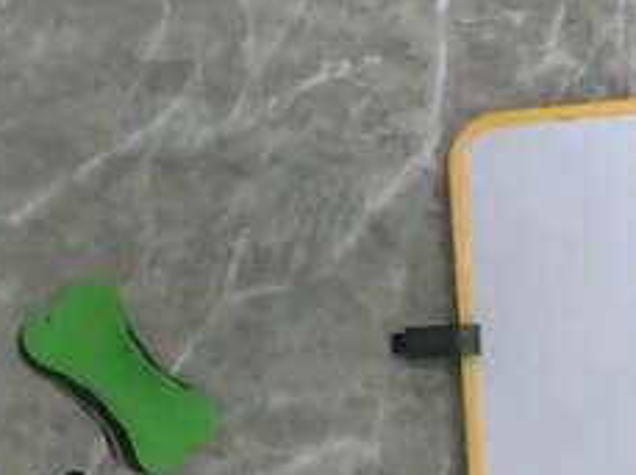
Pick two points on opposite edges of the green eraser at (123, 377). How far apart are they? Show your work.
Physical size ≈ 7.3 cm
Edges: (52, 303), (194, 452)
Size in the image = √((194 - 52)² + (452 - 303)²) = 206 px
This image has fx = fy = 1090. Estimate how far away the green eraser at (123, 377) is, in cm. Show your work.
Distance from the camera = focal length × physical size / size in the image = 1090 × 7.3 / 206 = 38.6 cm
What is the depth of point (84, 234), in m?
0.404
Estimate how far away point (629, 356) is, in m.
0.445
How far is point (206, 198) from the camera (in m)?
0.427
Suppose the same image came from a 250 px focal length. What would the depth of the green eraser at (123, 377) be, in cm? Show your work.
Distance from the camera = focal length × physical size / size in the image = 250 × 7.3 / 206 = 8.9 cm
